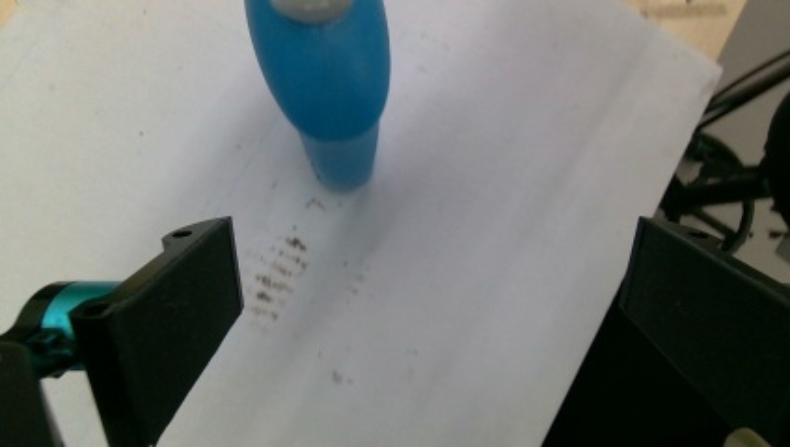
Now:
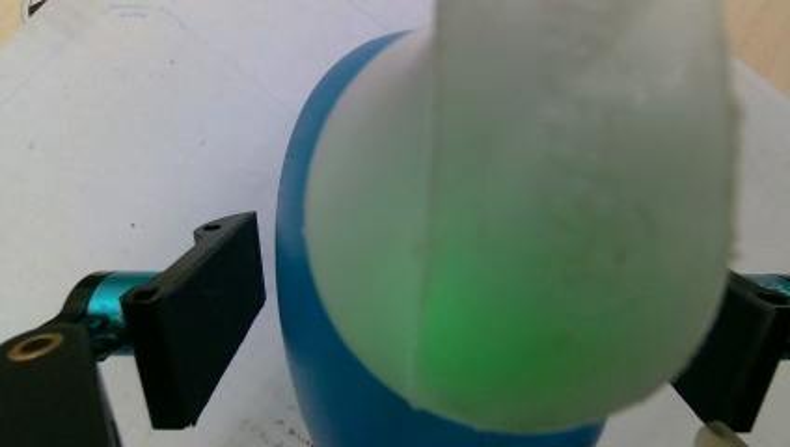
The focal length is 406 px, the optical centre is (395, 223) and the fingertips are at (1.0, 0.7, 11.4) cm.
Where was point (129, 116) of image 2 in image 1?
[121, 56]
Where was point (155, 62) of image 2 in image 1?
[132, 14]
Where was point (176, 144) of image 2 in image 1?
[160, 71]
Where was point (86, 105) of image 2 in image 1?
[86, 52]
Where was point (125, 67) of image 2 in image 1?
[110, 21]
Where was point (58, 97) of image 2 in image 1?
[64, 49]
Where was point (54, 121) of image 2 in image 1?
[65, 68]
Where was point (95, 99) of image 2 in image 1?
[93, 47]
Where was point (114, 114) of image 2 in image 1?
[109, 56]
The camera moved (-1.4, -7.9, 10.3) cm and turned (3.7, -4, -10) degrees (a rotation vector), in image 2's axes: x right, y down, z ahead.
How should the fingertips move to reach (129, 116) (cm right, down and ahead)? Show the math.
Same point in image 1: (121, 56)
Lens distortion: small
Corrected for the turn = (121, 56) rotated by (-3.7, 4, 10) degrees = (195, 52)
Disparity in x = 195 - 129 = 66 px
Pixels from centre = 195 - 395 = -200 px
Depth = (focal length * move right - pixels from centre * move ahead) / disparity = (406 * (-1.4) - (-200) * 10.3) / 66 = (-568.4 - (-2060)) / 66 = 1491.6 / 66 = 22.6 cm
Right of the camera: about -15.0 cm
Down from the camera: about -6.0 cm
From the fingertips = (right, down, depth) - fingertips = (-15.0, -6.0, 22.6) - (1.0, 0.7, 11.4) = (-16.0, -6.7, 11.2) cm
Between the fingers? no
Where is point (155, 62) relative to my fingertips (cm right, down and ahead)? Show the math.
Same point in image 1: (132, 14)
Lens distortion: small
Corrected for the turn = (132, 14) rotated by (-3.7, 4, 10) degrees = (213, 16)
Disparity in x = 213 - 155 = 58 px
Pixels from centre = 213 - 395 = -182 px
Depth = (focal length * move right - pixels from centre * move ahead) / disparity = (406 * (-1.4) - (-182) * 10.3) / 58 = (-568.4 - (-1874.6)) / 58 = 1306.2 / 58 = 22.5 cm
Right of the camera: about -13.5 cm
Down from the camera: about -9.0 cm
From the fingertips = (right, down, depth) - fingertips = (-13.5, -9.0, 22.5) - (1.0, 0.7, 11.4) = (-14.5, -9.7, 11.1) cm
Between the fingers? no
